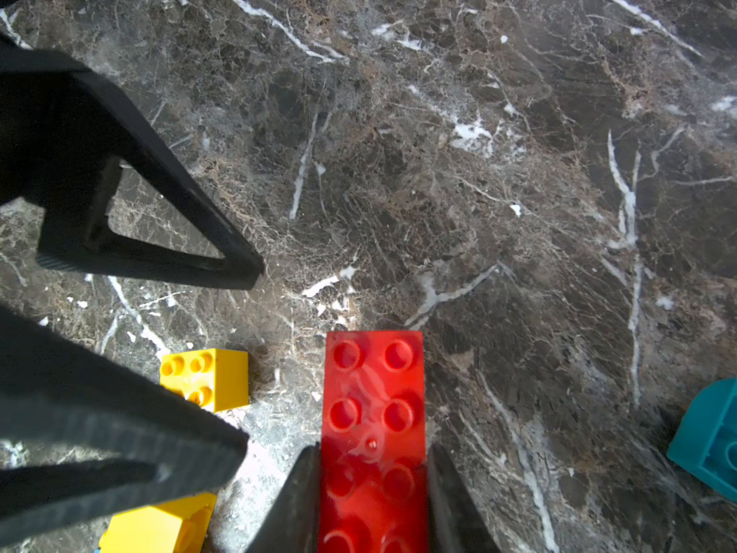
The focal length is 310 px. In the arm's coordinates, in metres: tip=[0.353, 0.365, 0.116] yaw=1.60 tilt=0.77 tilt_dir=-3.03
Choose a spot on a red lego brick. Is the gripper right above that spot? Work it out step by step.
Red lego brick: at (373, 500)
Spot straight below the gripper: (369, 461)
Error right in the image: about 0.002 m
Error up in the image: about -0.007 m
Image right, in the arm's axes = (cos(yaw), sin(yaw)) = (cos(1.60), sin(1.60)) = (-0.029, 1.000)
Image up, in the arm's axes = (-sin(yaw), cos(yaw)) = (-1.000, -0.029)
Move = error right * image right + error up * image up = 0.002 * (-0.029, 1.000) + (-0.007) * (-1.000, -0.029) = (0.007, 0.002) m
Goal = tip + move = (0.353, 0.365) + (0.007, 0.002) = (0.360, 0.367) m
Length of the move = sqrt(0.007^2 + 0.002^2) = 0.007 m
Lined up (within 0.02 m)? 0.007 < 0.02, so yes
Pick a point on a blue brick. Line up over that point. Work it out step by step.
Blue brick: at (717, 432)
Spot straight below the gripper: (369, 461)
Error right in the image: about 0.167 m
Error up in the image: about 0.001 m
Image right, in the arm's axes = (cos(yaw), sin(yaw)) = (cos(1.60), sin(1.60)) = (-0.029, 1.000)
Image up, in the arm's axes = (-sin(yaw), cos(yaw)) = (-1.000, -0.029)
Move = error right * image right + error up * image up = 0.167 * (-0.029, 1.000) + 0.001 * (-1.000, -0.029) = (-0.006, 0.167) m
Goal = tip + move = (0.353, 0.365) + (-0.006, 0.167) = (0.347, 0.532) m
Length of the move = sqrt((-0.006)^2 + 0.167^2) = 0.167 m
Lined up before moving (within 0.02 m)? 0.167 >= 0.02, so no
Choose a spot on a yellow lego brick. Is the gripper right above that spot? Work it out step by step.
Yellow lego brick: at (167, 526)
Spot straight below the gripper: (369, 461)
Error right in the image: about -0.109 m
Error up in the image: about -0.044 m
Image right, in the arm's axes = (cos(yaw), sin(yaw)) = (cos(1.60), sin(1.60)) = (-0.029, 1.000)
Image up, in the arm's axes = (-sin(yaw), cos(yaw)) = (-1.000, -0.029)
Move = error right * image right + error up * image up = -0.109 * (-0.029, 1.000) + (-0.044) * (-1.000, -0.029) = (0.047, -0.108) m
Goal = tip + move = (0.353, 0.365) + (0.047, -0.108) = (0.400, 0.257) m
Length of the move = sqrt(0.047^2 + (-0.108)^2) = 0.118 m
Lined up (within 0.02 m)? 0.118 >= 0.02, so no
